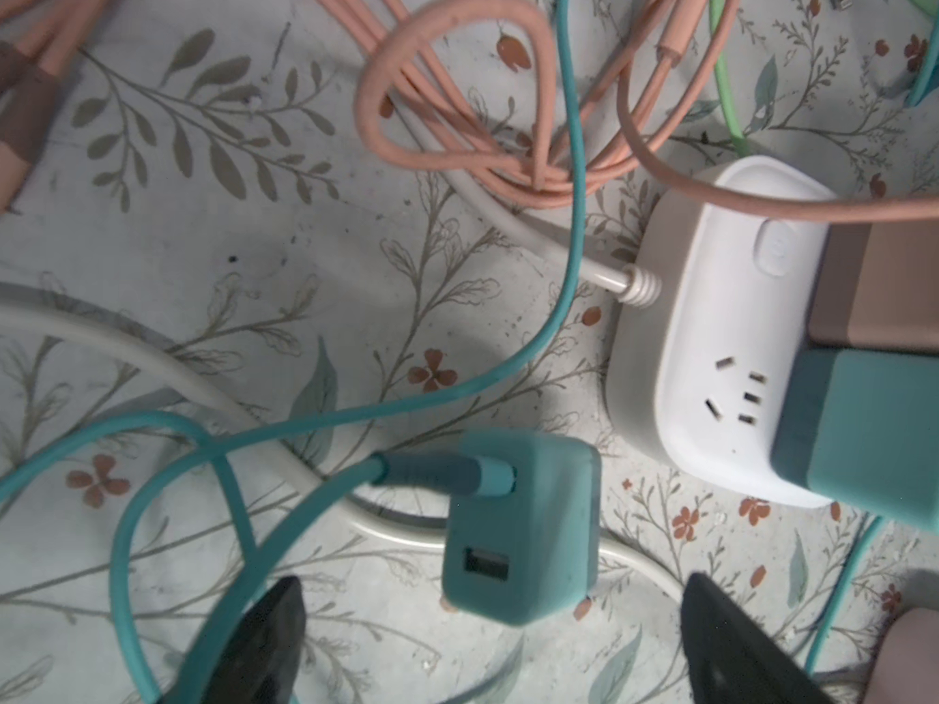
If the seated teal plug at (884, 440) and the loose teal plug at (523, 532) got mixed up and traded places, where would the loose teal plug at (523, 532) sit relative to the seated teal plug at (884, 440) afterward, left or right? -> right
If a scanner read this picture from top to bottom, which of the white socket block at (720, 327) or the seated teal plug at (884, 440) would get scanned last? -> the seated teal plug
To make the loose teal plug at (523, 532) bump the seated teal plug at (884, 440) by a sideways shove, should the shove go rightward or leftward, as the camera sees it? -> rightward
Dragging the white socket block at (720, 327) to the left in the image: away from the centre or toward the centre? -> toward the centre
